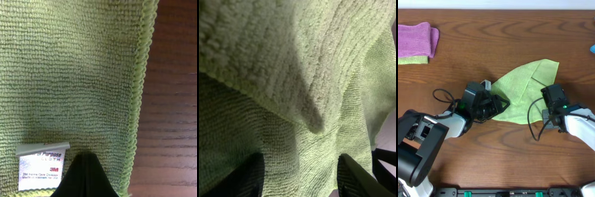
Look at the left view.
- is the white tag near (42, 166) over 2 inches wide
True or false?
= False
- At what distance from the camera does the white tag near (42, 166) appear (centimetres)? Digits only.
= 8.8
